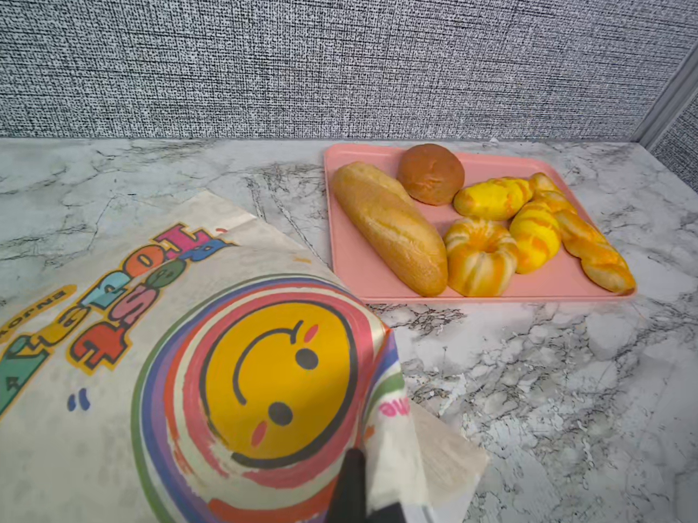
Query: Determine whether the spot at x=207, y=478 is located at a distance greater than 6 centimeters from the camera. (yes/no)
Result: Yes.
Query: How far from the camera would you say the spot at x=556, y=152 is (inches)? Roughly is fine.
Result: Roughly 25 inches.
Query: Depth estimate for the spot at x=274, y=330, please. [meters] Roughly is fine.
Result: Roughly 0.13 meters.
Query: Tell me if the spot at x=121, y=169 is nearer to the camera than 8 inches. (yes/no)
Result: No.
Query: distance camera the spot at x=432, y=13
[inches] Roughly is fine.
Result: Roughly 20 inches.
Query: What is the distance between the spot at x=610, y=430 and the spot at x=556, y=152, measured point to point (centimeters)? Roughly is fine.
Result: Roughly 47 centimeters.
